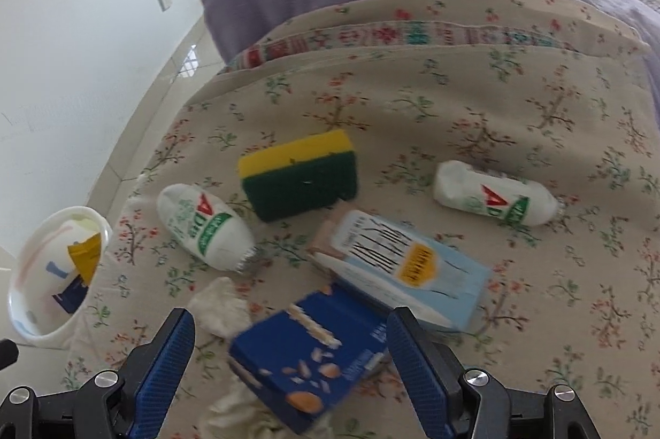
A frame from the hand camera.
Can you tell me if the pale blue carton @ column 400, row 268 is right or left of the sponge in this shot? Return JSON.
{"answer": "right"}
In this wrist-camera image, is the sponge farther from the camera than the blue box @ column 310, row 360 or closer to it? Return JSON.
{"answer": "farther"}
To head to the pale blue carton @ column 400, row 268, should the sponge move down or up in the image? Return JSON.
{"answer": "down"}
